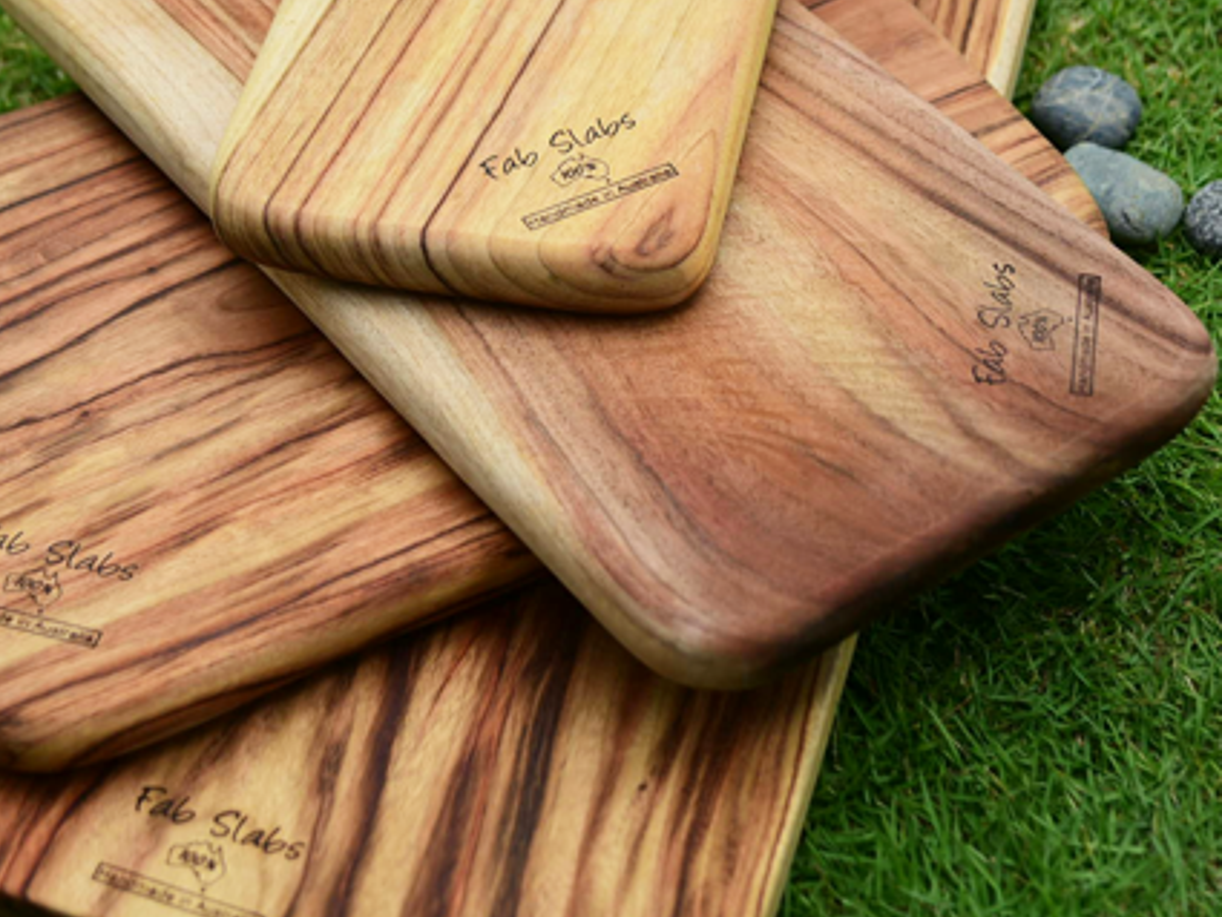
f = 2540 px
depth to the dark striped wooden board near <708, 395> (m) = 0.666
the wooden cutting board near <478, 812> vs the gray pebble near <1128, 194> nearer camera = wooden cutting board
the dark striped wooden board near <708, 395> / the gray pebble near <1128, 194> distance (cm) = 19.8
